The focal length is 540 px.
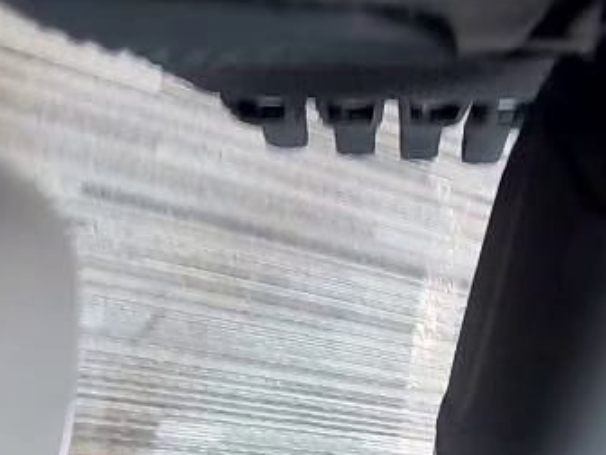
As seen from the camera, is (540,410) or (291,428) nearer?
(540,410)

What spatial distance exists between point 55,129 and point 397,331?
394 mm

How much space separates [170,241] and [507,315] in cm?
53.0

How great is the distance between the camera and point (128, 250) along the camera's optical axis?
549mm

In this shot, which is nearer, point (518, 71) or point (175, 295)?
point (518, 71)

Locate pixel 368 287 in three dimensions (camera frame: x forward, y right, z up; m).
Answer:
(0.600, 0.074, -0.068)

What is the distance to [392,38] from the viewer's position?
0.05m

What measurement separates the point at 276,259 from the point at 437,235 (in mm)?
190

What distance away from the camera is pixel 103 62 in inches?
21.75

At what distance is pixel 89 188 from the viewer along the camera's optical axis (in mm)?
544

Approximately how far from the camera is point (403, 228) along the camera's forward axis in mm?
612

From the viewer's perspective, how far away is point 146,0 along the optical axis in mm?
49

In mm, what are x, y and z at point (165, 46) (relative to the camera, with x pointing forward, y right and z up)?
(56, -13, 18)

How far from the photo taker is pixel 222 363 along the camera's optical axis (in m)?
0.56

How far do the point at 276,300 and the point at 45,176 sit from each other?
239 millimetres

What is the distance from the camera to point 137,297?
54.9 cm

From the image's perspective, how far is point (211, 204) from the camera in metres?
0.57

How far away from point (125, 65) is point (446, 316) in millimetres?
430

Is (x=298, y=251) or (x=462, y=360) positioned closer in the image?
(x=462, y=360)

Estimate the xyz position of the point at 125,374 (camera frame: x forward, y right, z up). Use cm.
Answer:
(54.5, -16.1, -13.7)
